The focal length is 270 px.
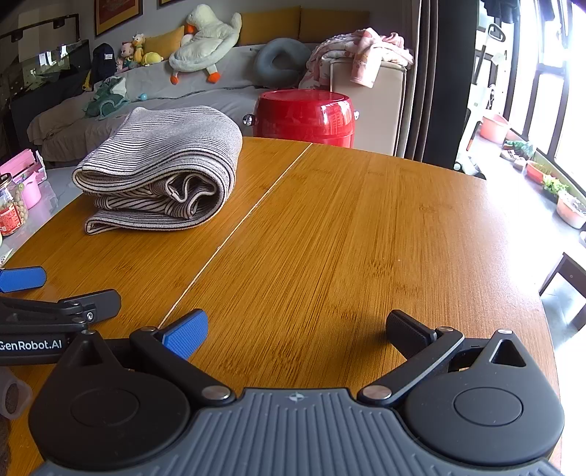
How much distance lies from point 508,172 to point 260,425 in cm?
265.8

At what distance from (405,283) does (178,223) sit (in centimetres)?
18.9

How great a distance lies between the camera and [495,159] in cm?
201.0

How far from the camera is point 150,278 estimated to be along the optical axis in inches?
7.16

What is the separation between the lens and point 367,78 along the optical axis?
0.67m

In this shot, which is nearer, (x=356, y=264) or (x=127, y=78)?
(x=356, y=264)

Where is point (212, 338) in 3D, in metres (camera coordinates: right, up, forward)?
(-0.048, -0.052, 0.148)

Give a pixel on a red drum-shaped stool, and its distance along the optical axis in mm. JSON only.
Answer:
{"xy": [304, 113], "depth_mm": 548}

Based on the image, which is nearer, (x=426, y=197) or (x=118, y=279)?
(x=118, y=279)

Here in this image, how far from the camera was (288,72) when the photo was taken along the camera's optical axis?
1202 millimetres

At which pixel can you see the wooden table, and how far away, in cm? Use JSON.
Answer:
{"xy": [348, 238], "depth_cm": 21.6}

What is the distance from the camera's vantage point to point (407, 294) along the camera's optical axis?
172 millimetres

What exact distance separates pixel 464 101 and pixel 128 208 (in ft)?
4.86

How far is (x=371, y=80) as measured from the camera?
0.68 meters

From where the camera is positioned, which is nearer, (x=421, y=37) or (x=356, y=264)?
(x=356, y=264)

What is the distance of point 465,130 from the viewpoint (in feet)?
4.45

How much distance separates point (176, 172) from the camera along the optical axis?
19.4cm

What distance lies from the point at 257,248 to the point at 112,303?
0.12 metres

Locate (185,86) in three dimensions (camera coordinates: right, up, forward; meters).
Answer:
(-0.718, 1.056, 1.437)
